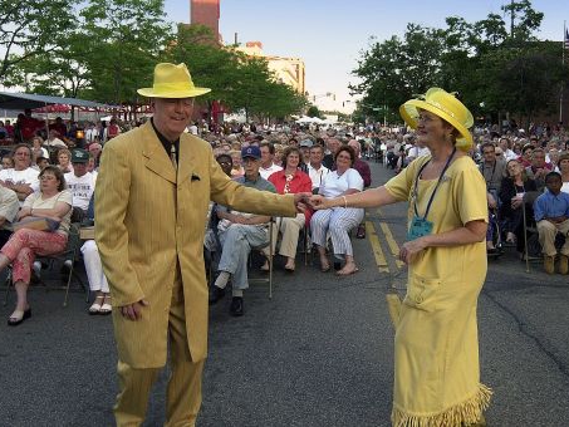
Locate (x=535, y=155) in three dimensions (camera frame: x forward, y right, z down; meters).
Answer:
(12.23, 4.43, -1.03)

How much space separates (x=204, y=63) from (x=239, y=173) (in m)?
24.6

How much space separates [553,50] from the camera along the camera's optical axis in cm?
3055

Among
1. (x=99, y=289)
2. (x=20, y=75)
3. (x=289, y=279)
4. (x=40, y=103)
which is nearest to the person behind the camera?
(x=99, y=289)

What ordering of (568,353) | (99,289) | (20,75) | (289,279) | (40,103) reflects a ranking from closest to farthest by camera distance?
(568,353) < (99,289) < (289,279) < (40,103) < (20,75)

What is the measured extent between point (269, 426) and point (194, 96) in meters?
1.93

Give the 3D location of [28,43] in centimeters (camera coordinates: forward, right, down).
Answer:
(1965, -699, -465)

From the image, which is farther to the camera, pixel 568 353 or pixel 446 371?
pixel 568 353

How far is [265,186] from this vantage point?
7.81 m

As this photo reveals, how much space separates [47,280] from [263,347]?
366cm

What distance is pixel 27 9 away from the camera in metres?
19.1

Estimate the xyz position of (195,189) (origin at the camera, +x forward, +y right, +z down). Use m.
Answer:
(3.59, -0.45, -0.12)

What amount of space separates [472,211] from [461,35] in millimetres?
35089

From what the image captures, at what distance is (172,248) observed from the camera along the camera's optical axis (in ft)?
11.5

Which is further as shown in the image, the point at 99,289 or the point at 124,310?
the point at 99,289

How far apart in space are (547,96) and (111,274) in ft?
97.9

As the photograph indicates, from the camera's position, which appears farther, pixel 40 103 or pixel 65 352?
pixel 40 103

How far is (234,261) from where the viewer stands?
22.8 feet

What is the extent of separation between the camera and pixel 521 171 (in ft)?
33.3

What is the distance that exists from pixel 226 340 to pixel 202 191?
8.04 ft

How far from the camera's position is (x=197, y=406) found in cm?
381

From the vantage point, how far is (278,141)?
1989 cm

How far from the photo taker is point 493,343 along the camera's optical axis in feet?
18.3
